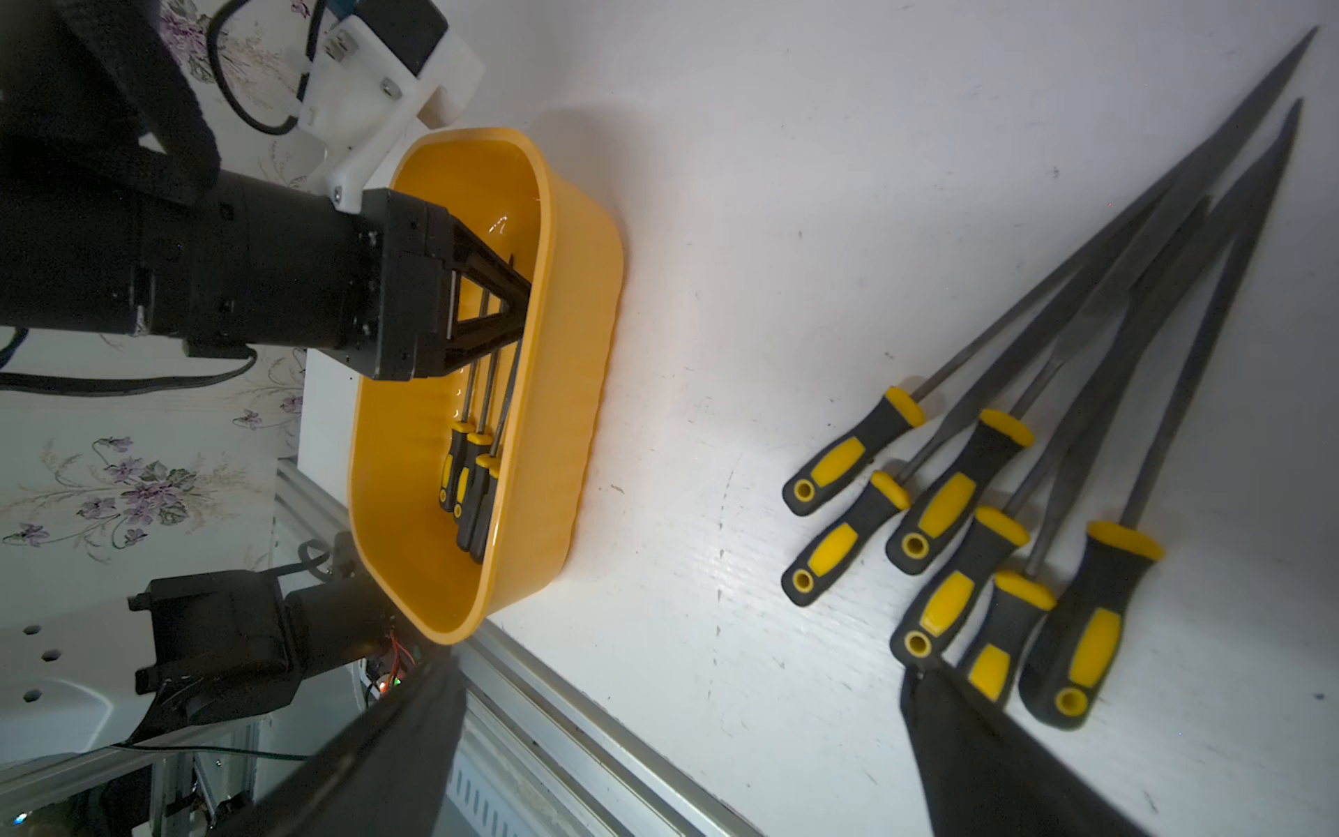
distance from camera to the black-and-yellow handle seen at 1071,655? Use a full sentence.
The photo places the black-and-yellow handle seen at 1071,655 at a depth of 14.0 cm.
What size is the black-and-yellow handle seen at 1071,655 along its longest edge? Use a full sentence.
At its longest, the black-and-yellow handle seen at 1071,655 measures roughly 6.0 cm.
